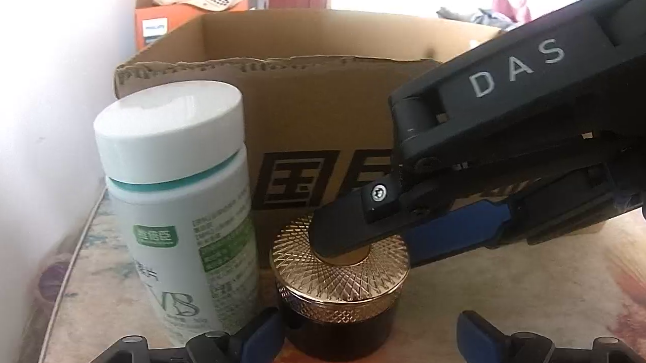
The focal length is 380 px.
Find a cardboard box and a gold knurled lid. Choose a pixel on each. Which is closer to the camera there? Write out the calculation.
Cardboard box: pixel (155, 22), depth ≈ 99.7 cm
Gold knurled lid: pixel (324, 291), depth ≈ 13.2 cm
Depths: 13.2 < 99.7
Closer to the camera: gold knurled lid
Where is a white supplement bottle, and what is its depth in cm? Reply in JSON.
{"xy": [172, 148], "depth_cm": 9.3}
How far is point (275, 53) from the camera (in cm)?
31.2
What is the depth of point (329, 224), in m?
0.13
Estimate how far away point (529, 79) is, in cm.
6.4
